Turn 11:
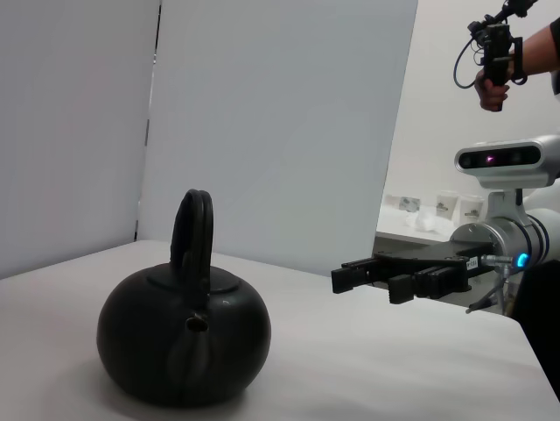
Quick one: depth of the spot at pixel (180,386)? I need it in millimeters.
362 mm
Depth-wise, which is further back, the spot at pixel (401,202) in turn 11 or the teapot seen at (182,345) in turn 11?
the spot at pixel (401,202) in turn 11
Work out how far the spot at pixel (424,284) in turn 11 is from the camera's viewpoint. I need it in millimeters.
383 mm
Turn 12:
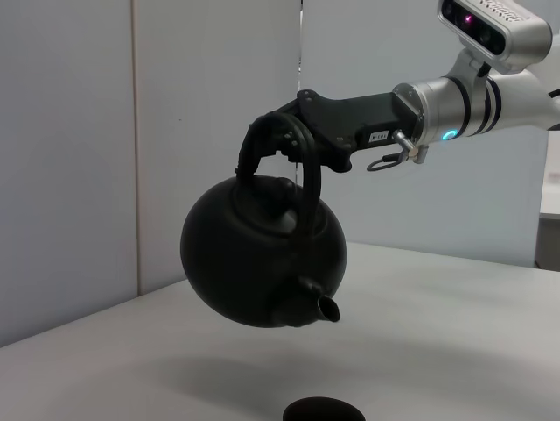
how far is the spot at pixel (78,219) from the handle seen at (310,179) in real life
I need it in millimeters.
312 mm
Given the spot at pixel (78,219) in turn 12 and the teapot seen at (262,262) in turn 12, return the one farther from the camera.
the spot at pixel (78,219) in turn 12
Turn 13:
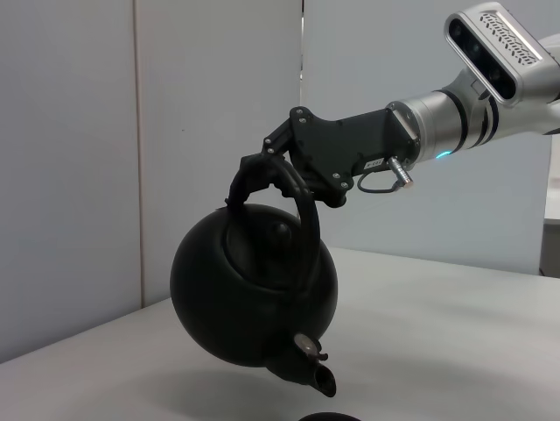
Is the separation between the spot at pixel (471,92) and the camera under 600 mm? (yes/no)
yes
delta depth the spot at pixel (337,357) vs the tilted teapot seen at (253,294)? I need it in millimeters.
174 mm
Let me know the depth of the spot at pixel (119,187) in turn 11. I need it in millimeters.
854 mm
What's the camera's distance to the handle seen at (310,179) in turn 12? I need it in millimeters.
346 mm
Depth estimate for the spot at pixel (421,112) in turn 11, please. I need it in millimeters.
2128 mm
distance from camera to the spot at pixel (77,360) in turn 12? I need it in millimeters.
474 mm
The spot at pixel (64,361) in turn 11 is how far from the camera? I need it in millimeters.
447 mm
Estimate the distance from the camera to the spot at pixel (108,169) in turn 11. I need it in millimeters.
812 mm
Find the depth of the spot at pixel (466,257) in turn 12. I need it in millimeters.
878 mm
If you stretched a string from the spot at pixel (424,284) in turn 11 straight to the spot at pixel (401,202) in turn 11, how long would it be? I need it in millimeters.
1849 mm
